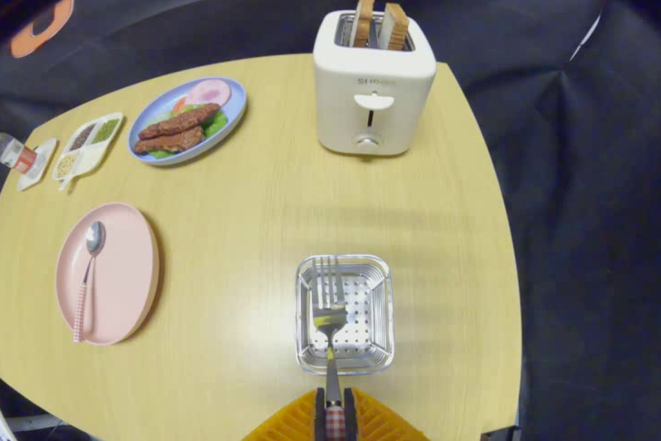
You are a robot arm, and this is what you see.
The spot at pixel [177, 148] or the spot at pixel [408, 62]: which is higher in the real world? It's the spot at pixel [408, 62].
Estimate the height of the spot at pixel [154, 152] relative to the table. It's 2.8 centimeters up.
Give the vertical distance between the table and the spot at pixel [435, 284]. Its height is 0.0 centimeters.
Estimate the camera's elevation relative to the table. The camera is at 32.0 centimeters.
